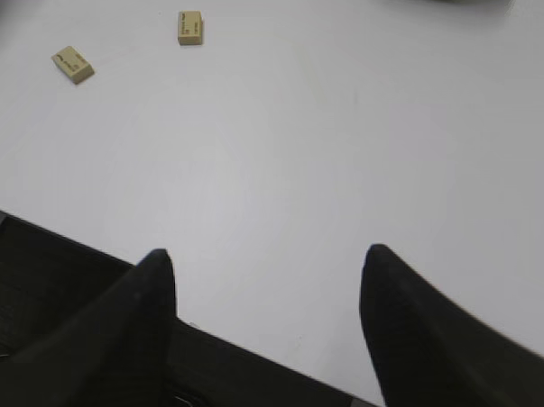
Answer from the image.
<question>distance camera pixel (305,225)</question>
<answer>0.345 m</answer>
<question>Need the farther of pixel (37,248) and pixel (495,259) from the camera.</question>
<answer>pixel (37,248)</answer>
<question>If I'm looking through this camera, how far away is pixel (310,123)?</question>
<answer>0.383 m</answer>
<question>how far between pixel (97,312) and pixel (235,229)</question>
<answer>0.258 m</answer>
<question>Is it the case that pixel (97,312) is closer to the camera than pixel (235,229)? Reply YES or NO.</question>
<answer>YES</answer>
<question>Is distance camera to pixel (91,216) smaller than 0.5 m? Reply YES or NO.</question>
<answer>YES</answer>
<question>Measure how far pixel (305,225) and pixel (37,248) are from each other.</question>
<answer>0.938 m</answer>
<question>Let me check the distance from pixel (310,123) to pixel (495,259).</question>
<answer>0.181 m</answer>
